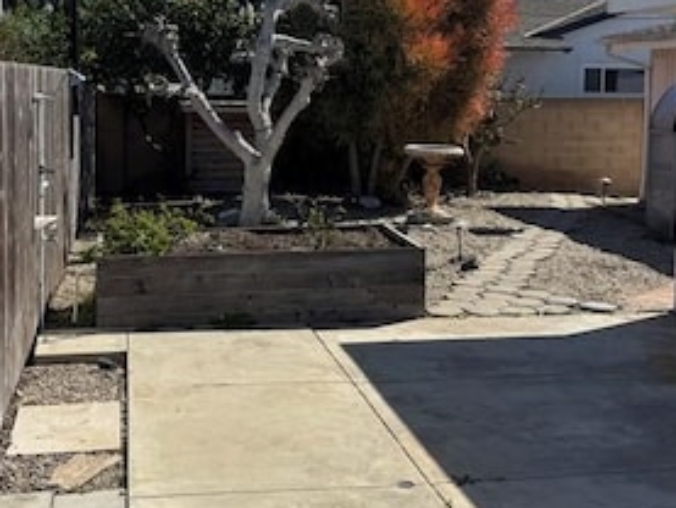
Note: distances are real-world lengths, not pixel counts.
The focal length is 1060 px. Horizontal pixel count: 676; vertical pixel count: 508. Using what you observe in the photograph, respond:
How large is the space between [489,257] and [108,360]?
519 centimetres

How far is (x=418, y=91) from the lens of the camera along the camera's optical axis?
44.8ft

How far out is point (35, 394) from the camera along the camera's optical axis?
6.13m

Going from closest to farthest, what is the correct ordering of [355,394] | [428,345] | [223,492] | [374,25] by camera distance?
[223,492], [355,394], [428,345], [374,25]

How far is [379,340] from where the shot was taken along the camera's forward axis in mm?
7442

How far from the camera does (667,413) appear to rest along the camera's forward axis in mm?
5857

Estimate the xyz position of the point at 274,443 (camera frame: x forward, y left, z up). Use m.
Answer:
(5.24, 0.31, -0.91)

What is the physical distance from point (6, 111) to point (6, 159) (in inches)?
9.7

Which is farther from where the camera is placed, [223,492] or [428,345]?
[428,345]

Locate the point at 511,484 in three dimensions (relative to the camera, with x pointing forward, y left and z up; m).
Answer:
(4.77, -0.77, -1.01)

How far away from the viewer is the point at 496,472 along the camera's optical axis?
4914mm

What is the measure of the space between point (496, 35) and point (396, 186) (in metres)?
2.52

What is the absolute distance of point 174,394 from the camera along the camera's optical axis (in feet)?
19.7

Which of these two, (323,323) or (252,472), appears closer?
(252,472)

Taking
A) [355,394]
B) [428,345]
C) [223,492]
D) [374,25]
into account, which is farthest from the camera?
[374,25]

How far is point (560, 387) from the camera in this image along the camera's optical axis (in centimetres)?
635

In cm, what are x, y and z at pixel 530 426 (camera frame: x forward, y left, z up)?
(560, -101, -89)

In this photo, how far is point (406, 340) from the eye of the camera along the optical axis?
7.46 meters

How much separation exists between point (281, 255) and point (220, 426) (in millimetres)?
2589

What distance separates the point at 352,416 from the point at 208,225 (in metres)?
4.63

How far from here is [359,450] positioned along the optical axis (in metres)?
5.17

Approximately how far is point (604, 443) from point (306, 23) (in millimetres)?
9670

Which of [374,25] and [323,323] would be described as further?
[374,25]
